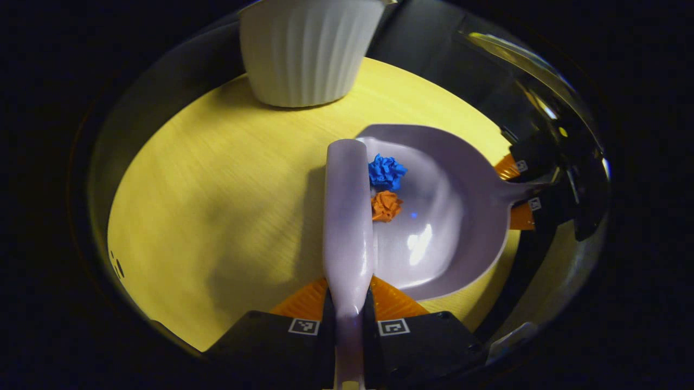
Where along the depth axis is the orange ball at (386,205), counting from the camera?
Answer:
0.165 m
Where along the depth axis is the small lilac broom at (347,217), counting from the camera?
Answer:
0.119 m
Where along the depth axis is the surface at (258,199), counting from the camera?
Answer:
0.195 m
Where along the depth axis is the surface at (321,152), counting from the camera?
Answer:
0.227 m
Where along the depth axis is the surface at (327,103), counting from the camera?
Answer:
0.268 m
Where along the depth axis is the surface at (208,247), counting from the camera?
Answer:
0.163 m
